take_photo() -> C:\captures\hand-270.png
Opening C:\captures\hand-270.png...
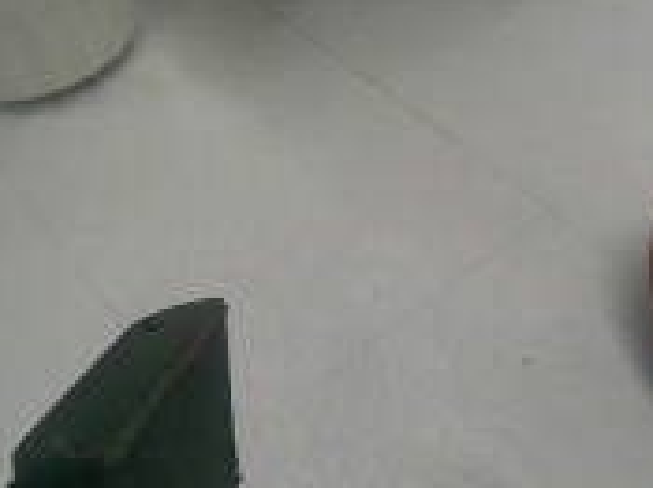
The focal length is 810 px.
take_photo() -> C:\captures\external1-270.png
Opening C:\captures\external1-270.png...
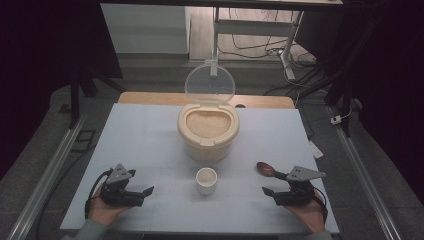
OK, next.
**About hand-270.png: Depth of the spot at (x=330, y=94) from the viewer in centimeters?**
22.6 cm.

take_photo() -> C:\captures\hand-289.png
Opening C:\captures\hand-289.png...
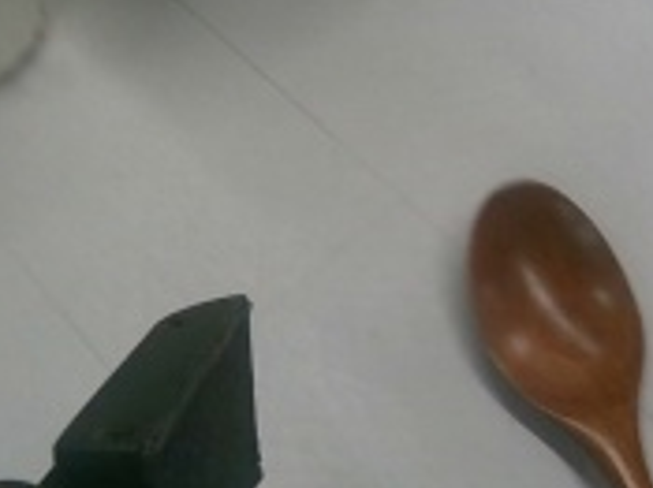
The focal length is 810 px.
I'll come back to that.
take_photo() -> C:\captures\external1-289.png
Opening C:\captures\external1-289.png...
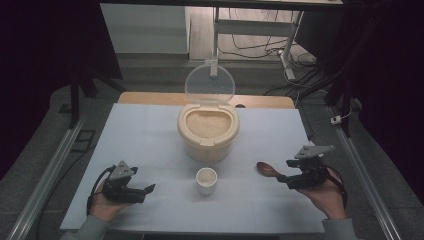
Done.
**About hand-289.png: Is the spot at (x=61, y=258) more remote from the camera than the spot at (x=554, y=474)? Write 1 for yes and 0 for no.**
1

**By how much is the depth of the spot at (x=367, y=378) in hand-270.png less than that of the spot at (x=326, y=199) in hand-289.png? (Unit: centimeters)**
7.4 cm.

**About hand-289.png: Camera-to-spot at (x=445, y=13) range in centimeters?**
26.8 cm.

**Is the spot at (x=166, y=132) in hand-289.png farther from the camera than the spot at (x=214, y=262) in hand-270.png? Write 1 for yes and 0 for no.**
1

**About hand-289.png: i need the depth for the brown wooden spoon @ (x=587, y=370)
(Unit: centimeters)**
19.1 cm.

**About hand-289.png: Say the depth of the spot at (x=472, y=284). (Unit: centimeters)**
20.6 cm.

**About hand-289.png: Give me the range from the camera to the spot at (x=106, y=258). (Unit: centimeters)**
23.8 cm.

